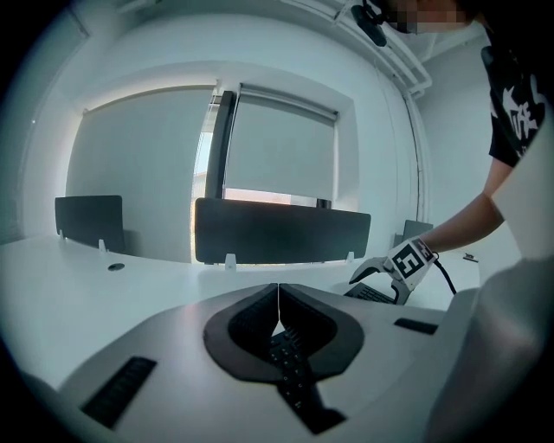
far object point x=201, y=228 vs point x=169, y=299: point x=201, y=228
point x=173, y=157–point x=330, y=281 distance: 862 mm
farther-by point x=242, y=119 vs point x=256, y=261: 156 mm
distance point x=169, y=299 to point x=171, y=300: 8 mm
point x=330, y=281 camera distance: 402 mm
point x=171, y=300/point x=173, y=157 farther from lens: point x=173, y=157
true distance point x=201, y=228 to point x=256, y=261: 227 mm
